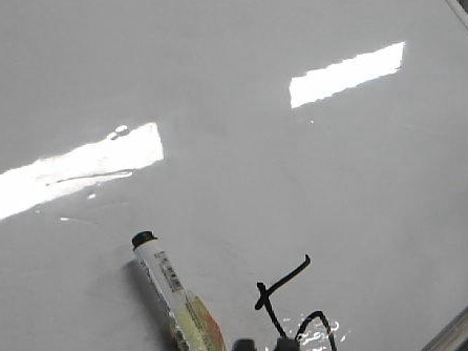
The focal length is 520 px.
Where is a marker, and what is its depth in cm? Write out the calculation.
Location: (177, 314)
Endpoints: (166, 315), (198, 297)
Size in the image = √((198 − 166)² + (315 − 297)²) = 37 px
Physical size ≈ 2.1 cm
Depth = focal length × physical size / size in the image = 520 × 2.1 / 37 = 29.5 cm
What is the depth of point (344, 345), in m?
0.354
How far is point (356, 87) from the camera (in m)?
0.464
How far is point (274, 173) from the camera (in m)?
0.380
